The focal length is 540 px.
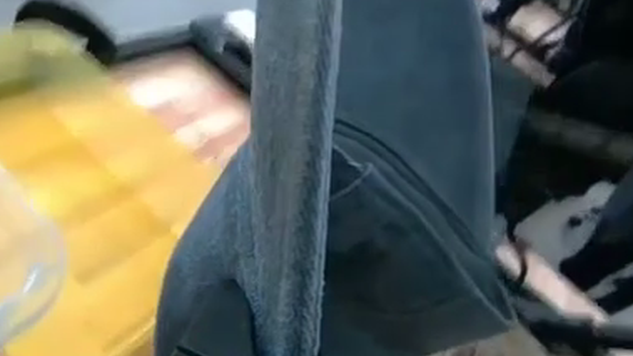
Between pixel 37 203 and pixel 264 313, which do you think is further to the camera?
pixel 37 203

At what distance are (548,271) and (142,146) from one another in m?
0.55

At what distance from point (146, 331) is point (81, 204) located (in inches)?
4.76

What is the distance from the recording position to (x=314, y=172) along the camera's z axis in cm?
8.1

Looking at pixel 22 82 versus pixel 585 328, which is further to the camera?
pixel 585 328

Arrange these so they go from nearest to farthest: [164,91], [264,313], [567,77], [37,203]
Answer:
1. [264,313]
2. [567,77]
3. [37,203]
4. [164,91]

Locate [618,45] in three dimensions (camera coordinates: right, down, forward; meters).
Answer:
(0.143, -0.062, 0.287)

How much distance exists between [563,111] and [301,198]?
25.3 cm

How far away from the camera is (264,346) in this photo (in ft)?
0.26

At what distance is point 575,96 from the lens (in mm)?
295

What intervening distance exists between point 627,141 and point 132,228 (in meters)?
0.34

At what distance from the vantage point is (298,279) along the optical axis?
78 mm

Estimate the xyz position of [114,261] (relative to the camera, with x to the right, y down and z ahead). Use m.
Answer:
(-0.155, 0.063, 0.394)

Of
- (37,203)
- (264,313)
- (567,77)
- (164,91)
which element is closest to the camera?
(264,313)

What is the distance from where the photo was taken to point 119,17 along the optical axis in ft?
8.01

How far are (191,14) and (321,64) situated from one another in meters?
2.98

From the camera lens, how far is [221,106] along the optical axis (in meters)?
0.63

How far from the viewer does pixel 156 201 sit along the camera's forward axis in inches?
18.22

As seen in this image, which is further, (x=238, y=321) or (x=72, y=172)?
(x=72, y=172)

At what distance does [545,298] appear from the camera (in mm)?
685

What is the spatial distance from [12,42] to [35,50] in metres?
0.02

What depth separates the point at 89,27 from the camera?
1.714 ft

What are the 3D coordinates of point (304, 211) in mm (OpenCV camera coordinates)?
(-2, 5, 80)
